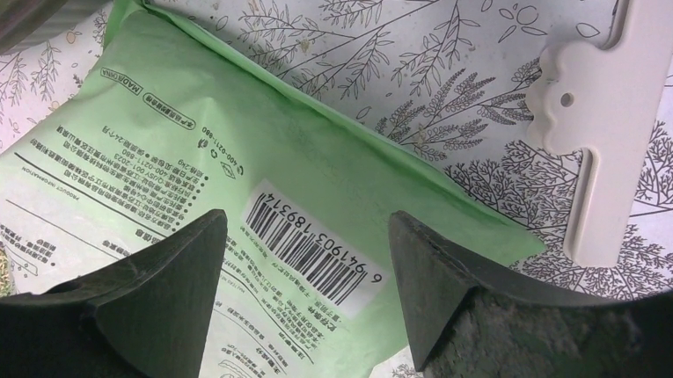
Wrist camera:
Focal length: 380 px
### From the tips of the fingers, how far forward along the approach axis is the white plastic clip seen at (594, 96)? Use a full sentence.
To be level with the white plastic clip seen at (594, 96), the gripper must still advance 3.7 cm.

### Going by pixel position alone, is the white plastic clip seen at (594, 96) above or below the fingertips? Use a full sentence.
In the 2D image, the white plastic clip seen at (594, 96) is above the fingertips.

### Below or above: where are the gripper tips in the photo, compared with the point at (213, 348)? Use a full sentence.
In the photo, the gripper tips are above the point at (213, 348).

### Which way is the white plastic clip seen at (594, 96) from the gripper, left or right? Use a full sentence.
Relative to the end effector, the white plastic clip seen at (594, 96) falls on the right.

